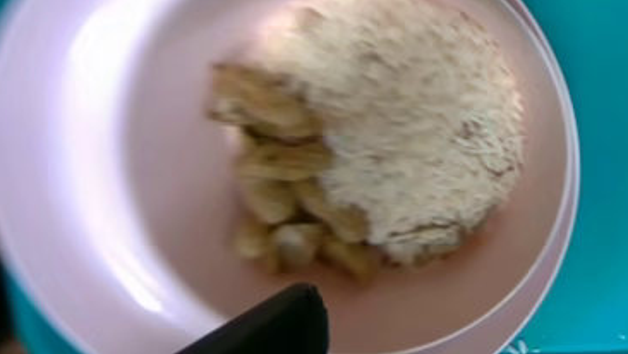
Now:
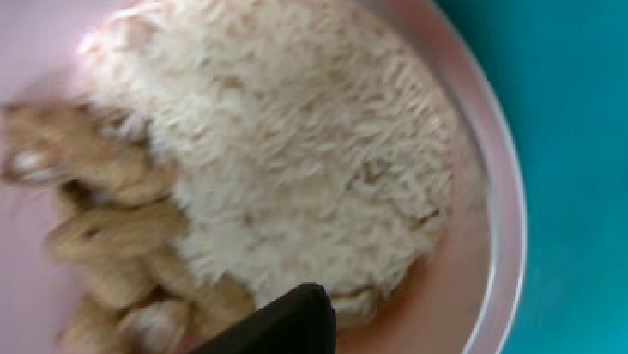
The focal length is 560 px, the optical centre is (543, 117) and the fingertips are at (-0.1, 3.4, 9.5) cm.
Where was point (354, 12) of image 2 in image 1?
[464, 13]
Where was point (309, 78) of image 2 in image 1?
[430, 58]
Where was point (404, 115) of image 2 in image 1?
[494, 91]
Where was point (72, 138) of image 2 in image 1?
[259, 90]
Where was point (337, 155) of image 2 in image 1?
[446, 116]
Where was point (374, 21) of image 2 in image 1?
[478, 20]
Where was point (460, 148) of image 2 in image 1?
[533, 119]
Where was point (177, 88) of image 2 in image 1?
[333, 60]
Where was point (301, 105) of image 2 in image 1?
[422, 77]
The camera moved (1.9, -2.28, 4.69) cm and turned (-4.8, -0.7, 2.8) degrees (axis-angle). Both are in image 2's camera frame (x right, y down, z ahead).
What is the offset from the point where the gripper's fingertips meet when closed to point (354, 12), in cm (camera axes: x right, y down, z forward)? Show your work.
Match in image 1: (464, 13)
Lens distortion: small
Without the rotation = (464, 13) rotated by (4.8, 0.7, -2.8) degrees = (463, -32)
Disparity in x = 463 - 354 = 109 px
Pixels from centre = 463 - 543 = -80 px
Depth = (focal length * move right - pixels from centre * move ahead) / disparity = (560 * 1.9 - (-80) * 4.69) / 109 = (1064 - (-375.2)) / 109 = 1439.2 / 109 = 13.2 cm
Right of the camera = (x - centre x) * depth / focal length = (354 - 543) * 13.2 / 560 = -4.5 cm
Down from the camera = (y - centre y) * depth / focal length = (12 - 117) * 13.2 / 560 = -2.5 cm
From the fingertips = (right, down, depth) - fingertips = (-4.5, -2.5, 13.2) - (-0.1, 3.4, 9.5) = (-4.4, -5.9, 3.7) cm
Between the fingers? no
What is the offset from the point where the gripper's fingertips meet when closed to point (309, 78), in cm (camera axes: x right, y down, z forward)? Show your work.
Match in image 1: (430, 58)
Lens distortion: small
Without the rotation = (430, 58) rotated by (4.8, 0.7, -2.8) degrees = (432, 16)
Disparity in x = 432 - 309 = 123 px
Pixels from centre = 432 - 543 = -111 px
Depth = (focal length * move right - pixels from centre * move ahead) / disparity = (560 * 1.9 - (-111) * 4.69) / 123 = (1064 - (-520.59)) / 123 = 1584.59 / 123 = 12.9 cm
Right of the camera = (x - centre x) * depth / focal length = (309 - 543) * 12.9 / 560 = -5.4 cm
Down from the camera = (y - centre y) * depth / focal length = (78 - 117) * 12.9 / 560 = -0.9 cm
From the fingertips = (right, down, depth) - fingertips = (-5.4, -0.9, 12.9) - (-0.1, 3.4, 9.5) = (-5.3, -4.3, 3.4) cm
Between the fingers? no
